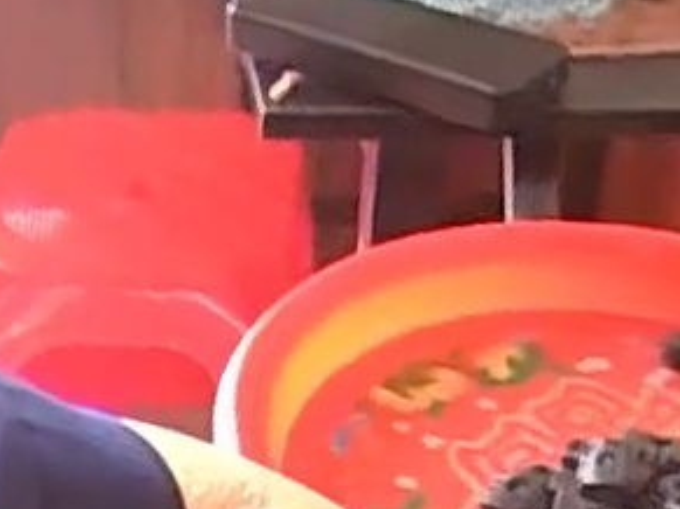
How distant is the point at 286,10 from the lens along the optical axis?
749 millimetres

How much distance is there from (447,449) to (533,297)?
94mm

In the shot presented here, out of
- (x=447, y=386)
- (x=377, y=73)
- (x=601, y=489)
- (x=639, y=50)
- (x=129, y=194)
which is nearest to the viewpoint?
(x=601, y=489)

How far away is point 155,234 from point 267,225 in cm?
13.6

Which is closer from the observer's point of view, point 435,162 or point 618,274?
point 618,274

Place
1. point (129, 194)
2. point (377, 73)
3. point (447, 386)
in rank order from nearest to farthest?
1. point (447, 386)
2. point (377, 73)
3. point (129, 194)

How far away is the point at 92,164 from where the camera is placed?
60.24 inches

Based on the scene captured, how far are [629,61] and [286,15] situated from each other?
0.19 meters

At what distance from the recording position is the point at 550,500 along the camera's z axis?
44.2cm

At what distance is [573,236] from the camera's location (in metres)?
0.56

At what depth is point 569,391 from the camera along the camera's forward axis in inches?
20.42

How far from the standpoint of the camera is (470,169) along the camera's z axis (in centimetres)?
77.2

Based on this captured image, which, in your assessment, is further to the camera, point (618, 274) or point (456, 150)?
point (456, 150)

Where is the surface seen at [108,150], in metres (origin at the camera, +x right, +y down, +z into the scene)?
(-0.225, -0.102, 1.520)

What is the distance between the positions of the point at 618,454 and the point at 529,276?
114 mm

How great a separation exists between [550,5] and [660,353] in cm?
36.7

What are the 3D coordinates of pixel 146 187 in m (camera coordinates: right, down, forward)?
(-0.188, -0.065, 1.518)

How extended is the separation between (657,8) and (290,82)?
25.3 centimetres

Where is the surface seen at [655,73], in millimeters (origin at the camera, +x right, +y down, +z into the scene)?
(168, -97, 817)

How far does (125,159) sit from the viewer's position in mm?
1521

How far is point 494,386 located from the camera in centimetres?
51.5

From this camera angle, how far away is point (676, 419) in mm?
510
